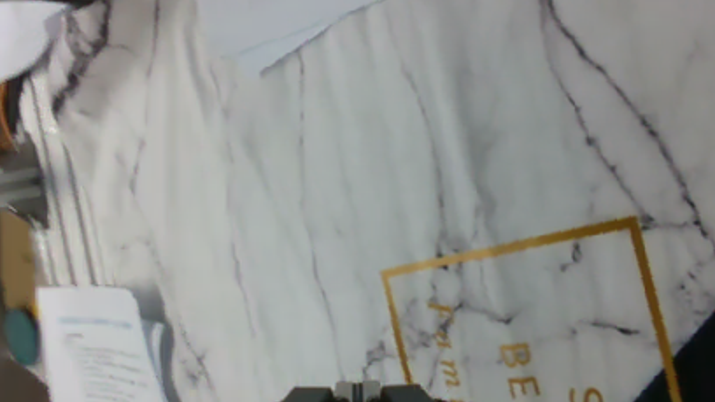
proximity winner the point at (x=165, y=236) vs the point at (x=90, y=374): The point at (x=165, y=236).
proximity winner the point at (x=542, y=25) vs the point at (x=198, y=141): The point at (x=542, y=25).
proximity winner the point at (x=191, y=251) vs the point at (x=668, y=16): The point at (x=668, y=16).
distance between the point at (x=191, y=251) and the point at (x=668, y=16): 16.0 inches.
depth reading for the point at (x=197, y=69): 22.8 inches.
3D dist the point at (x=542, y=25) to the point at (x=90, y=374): 22.7 inches.
